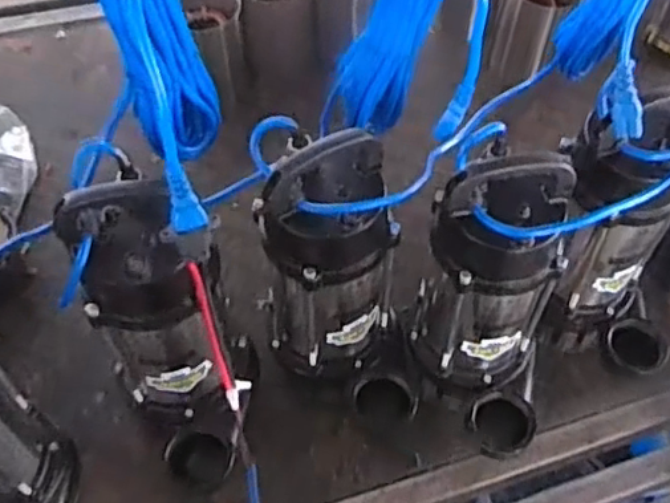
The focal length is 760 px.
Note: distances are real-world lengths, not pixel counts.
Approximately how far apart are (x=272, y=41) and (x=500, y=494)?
76.0cm

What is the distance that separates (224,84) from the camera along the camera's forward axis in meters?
1.176

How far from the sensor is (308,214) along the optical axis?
677 millimetres

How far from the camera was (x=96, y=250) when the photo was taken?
2.155 ft

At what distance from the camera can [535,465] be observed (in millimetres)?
886

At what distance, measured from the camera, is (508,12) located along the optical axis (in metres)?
1.206

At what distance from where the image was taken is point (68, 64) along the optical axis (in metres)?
1.276

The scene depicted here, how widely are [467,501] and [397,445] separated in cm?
10.5

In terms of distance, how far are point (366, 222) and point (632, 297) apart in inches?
16.41

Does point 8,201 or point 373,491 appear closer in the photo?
point 373,491

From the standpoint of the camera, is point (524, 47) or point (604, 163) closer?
point (604, 163)

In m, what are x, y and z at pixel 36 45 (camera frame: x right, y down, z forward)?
(-0.494, -0.341, 1.306)

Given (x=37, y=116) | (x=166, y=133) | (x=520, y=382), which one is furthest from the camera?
(x=37, y=116)

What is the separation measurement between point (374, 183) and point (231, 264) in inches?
14.93

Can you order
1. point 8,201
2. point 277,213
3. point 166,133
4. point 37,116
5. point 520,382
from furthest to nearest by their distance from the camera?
point 37,116
point 8,201
point 520,382
point 277,213
point 166,133

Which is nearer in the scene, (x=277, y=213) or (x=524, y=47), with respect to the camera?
(x=277, y=213)

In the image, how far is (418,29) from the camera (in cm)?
67.4

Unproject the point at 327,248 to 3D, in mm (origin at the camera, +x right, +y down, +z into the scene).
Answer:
(-7, -2, 679)

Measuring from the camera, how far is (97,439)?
3.018 feet

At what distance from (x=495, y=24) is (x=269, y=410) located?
727mm

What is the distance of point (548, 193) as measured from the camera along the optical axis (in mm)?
693

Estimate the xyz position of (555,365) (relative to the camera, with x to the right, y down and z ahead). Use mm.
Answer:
(291, 151, 983)

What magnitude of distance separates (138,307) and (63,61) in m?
0.745
